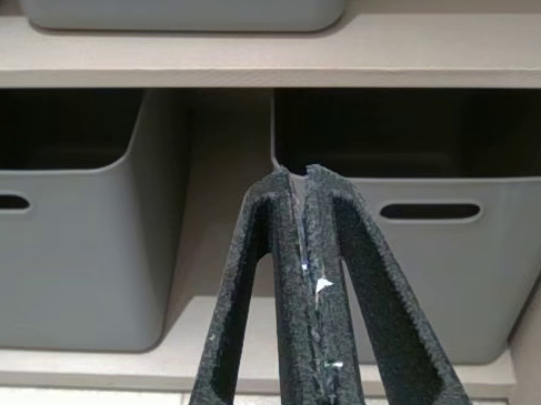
**depth from camera for the spot at 354,73**
About 49 cm.

**Estimate the camera's range to the spot at 142,350.**
About 80 cm.

**I need to know which of the spot at 510,269 and the spot at 206,69 is farther from the camera.**
The spot at 510,269.

**What's the distance to the spot at 183,292 from the camera position?**
About 86 cm.

**How far into the scene is the spot at 133,345, counting from the camera?**
About 79 cm.

**Roughly how far is the spot at 183,292 from the spot at 206,69 in the actual scene?**
About 42 cm.

**What is the direct line distance between the spot at 166,158 and the spot at 354,73?**
About 33 cm.

